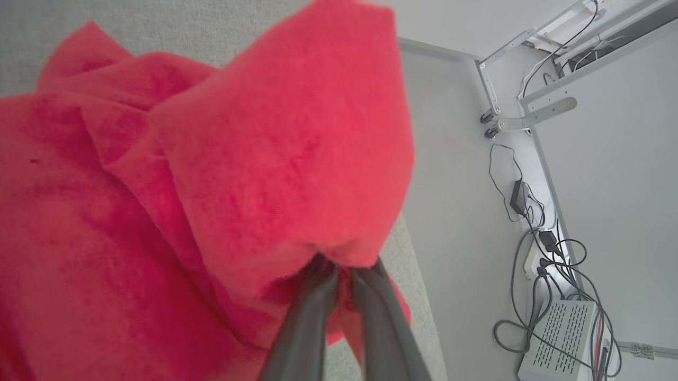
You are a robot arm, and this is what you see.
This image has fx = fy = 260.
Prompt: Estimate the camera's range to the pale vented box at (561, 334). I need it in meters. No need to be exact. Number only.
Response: 0.76

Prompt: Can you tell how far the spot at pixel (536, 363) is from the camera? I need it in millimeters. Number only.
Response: 744

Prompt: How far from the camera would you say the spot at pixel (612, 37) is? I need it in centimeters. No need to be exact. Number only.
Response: 98

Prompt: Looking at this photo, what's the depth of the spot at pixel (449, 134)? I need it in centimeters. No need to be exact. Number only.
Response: 81

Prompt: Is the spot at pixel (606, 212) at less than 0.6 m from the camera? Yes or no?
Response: No

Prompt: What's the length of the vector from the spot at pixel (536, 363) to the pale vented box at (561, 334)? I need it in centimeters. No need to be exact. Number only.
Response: 12

